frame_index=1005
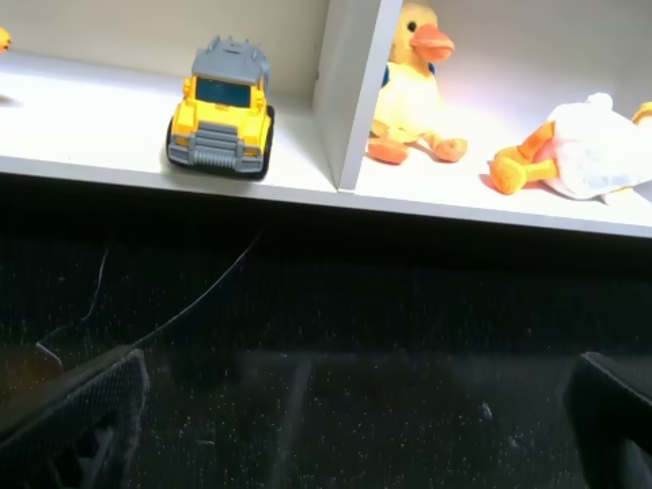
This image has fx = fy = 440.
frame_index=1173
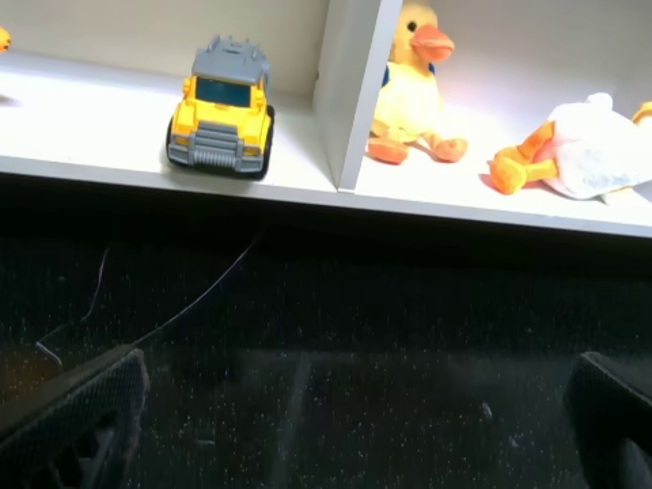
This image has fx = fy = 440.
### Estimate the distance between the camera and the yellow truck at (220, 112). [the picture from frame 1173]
25.9 cm.

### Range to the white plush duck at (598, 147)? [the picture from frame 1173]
Depth: 33.8 cm.

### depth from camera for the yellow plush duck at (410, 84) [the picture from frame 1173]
It's roughly 35.5 cm from the lens.

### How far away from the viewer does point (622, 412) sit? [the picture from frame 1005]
Somewhere near 7.8 cm.

